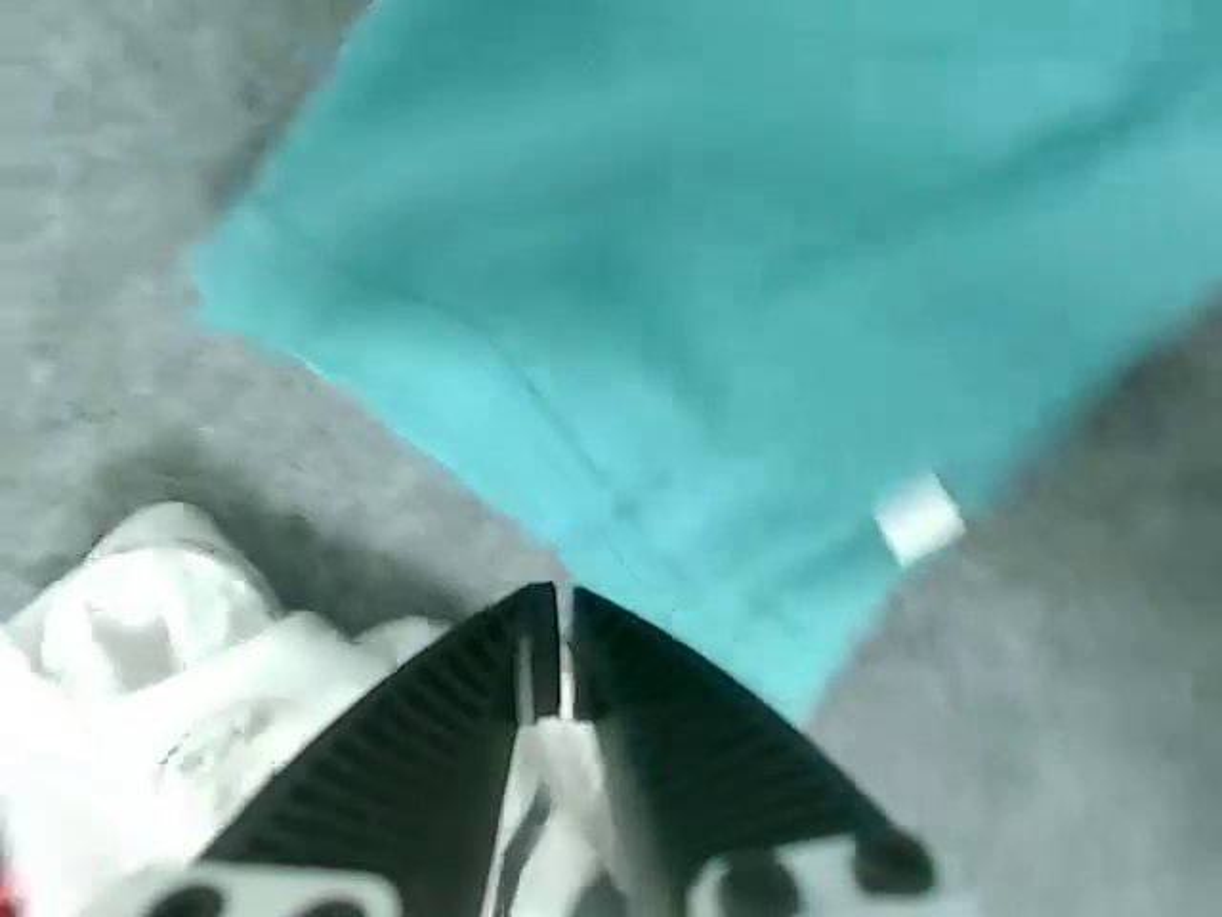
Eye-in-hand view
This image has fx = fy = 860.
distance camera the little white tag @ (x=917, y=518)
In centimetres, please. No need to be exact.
18
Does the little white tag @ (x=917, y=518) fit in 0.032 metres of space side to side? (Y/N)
Y.
